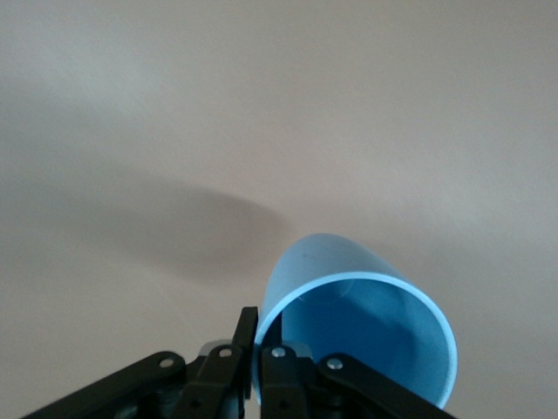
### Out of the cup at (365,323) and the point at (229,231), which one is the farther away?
the point at (229,231)

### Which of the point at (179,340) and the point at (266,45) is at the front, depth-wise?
the point at (266,45)

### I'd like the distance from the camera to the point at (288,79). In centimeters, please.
26.9 cm

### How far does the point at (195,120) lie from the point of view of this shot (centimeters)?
27.0 cm

